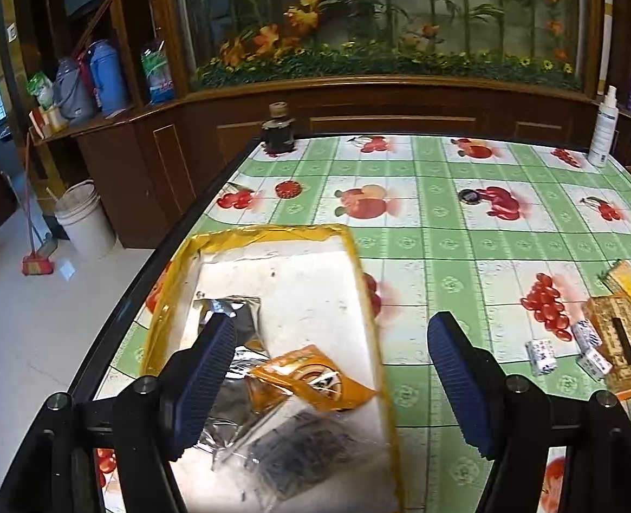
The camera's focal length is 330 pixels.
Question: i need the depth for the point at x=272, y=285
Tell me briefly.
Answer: Around 357mm.

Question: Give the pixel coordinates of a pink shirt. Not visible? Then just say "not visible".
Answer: not visible

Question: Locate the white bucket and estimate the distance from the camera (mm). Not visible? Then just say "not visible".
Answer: x=85, y=221, 1512mm

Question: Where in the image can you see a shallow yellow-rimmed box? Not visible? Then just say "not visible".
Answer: x=347, y=248

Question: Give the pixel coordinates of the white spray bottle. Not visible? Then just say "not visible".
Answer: x=603, y=129

